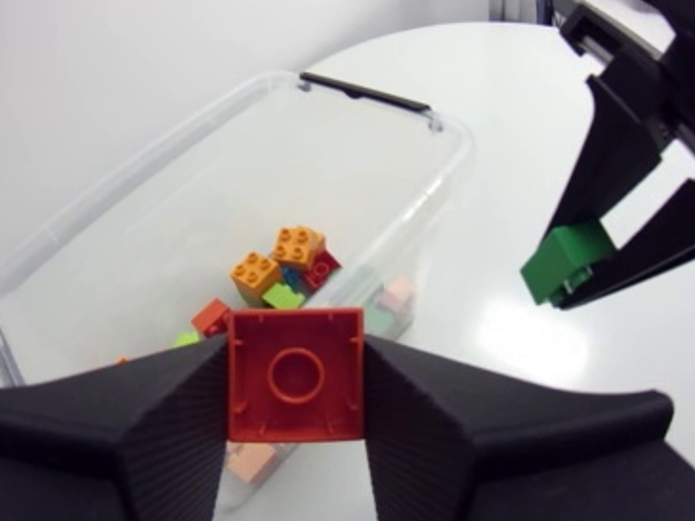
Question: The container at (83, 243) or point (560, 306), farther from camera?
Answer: the container at (83, 243)

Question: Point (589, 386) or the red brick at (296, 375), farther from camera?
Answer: point (589, 386)

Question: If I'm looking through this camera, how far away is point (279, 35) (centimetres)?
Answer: approx. 62.6 cm

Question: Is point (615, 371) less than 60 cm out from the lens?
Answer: yes

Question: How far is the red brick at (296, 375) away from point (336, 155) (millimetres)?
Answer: approx. 259 mm

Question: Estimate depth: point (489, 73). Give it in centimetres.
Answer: approx. 63.2 cm

